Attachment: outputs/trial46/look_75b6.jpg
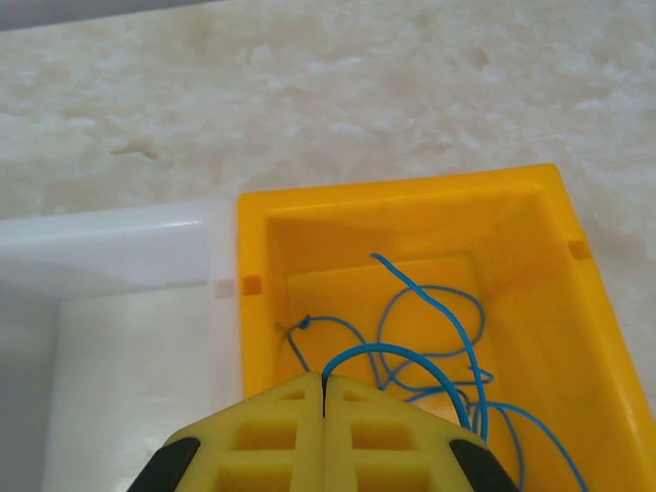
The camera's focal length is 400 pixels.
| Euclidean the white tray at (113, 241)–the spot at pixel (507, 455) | 19.2 cm. |
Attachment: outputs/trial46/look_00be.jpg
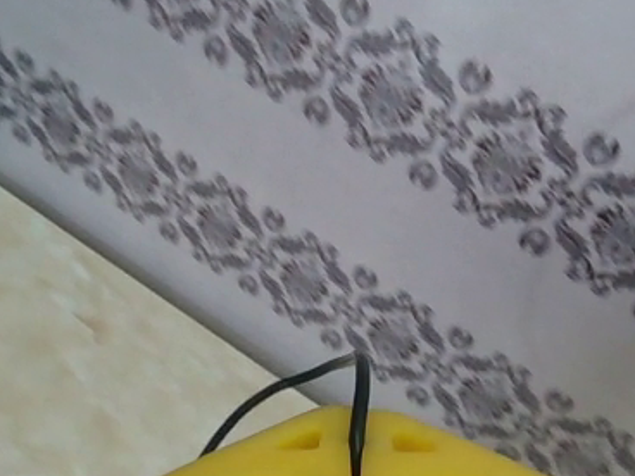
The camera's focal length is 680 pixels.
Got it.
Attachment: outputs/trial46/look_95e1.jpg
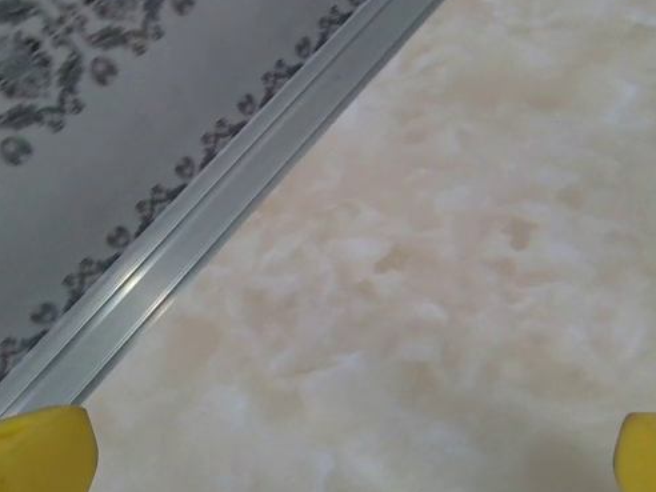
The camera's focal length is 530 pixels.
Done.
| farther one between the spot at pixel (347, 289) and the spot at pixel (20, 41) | The spot at pixel (20, 41). |
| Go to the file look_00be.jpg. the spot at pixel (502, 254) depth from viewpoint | 31.9 cm. |
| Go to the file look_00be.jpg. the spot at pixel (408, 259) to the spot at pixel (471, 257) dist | 3.4 cm. |
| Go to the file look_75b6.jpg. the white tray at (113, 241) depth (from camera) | 14.6 cm. |
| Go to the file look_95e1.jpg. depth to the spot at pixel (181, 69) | 30.9 cm. |
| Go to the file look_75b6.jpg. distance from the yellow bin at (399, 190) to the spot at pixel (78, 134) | 21.3 cm. |
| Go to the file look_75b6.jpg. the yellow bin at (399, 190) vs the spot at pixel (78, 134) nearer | The yellow bin at (399, 190). |
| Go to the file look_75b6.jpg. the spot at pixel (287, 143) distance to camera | 24.4 cm. |
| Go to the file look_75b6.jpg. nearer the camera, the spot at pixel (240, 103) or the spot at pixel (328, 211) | The spot at pixel (328, 211). |
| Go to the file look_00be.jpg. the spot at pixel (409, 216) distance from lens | 33.3 cm. |
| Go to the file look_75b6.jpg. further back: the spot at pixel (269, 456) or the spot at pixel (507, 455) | The spot at pixel (507, 455). |
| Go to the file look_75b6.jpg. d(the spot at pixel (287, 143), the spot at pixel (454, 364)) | 15.5 cm. |
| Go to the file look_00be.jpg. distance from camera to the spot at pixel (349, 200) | 34.5 cm. |
